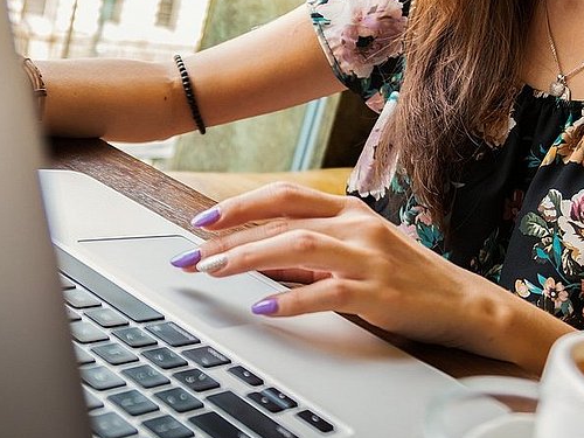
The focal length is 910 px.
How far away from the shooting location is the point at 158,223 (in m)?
0.68

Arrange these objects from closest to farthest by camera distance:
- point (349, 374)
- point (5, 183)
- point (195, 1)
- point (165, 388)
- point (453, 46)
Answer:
1. point (5, 183)
2. point (165, 388)
3. point (349, 374)
4. point (453, 46)
5. point (195, 1)

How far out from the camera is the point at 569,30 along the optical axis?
1.03m

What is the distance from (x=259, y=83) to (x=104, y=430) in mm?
800

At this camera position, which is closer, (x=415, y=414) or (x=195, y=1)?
(x=415, y=414)

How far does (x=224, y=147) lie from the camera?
306cm

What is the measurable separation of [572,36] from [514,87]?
3.9 inches

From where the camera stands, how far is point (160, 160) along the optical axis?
307 cm

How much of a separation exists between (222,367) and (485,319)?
237mm

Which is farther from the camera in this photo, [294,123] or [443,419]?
[294,123]

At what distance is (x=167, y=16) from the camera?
3.09 meters

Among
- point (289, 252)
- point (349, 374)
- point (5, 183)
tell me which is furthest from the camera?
point (289, 252)

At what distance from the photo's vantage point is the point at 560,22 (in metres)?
1.04

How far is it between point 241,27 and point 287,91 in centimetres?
183

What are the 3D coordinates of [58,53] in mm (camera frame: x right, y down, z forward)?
(-782, -556, 3046)

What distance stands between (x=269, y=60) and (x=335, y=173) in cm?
148

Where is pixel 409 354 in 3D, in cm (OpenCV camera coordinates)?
(7, 9, 57)

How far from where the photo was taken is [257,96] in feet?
3.69

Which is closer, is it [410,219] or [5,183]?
[5,183]

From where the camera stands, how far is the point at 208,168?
3.11 meters

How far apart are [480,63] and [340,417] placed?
0.63 metres

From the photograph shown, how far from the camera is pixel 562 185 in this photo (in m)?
0.95

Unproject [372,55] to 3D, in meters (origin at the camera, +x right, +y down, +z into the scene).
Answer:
(0.10, -0.20, 1.13)
